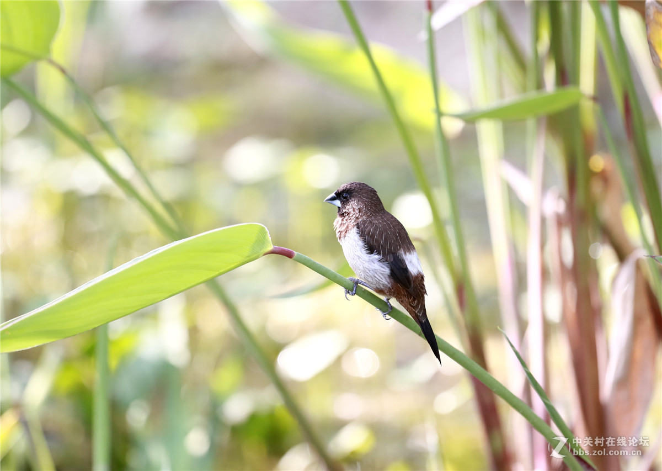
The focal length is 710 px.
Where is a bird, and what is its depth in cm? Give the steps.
Position in the image: (380, 253)
Edge pixels: (341, 185), (441, 361)
Apparent size = √((441 − 341)² + (361 − 185)²) = 202 px
Physical size ≈ 10.1 cm
Depth = focal length × physical size ÷ apparent size = 710 × 10.1 ÷ 202 = 35.5 cm
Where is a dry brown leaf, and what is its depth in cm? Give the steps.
Position in the image: (630, 350)
Edge pixels: (626, 435), (634, 251)
Apparent size = √((634 − 626)² + (435 − 251)²) = 184 px
Physical size ≈ 13.2 cm
Depth = focal length × physical size ÷ apparent size = 710 × 13.2 ÷ 184 = 50.9 cm
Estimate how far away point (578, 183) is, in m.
0.523
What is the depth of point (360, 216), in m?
0.365
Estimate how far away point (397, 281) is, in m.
0.352
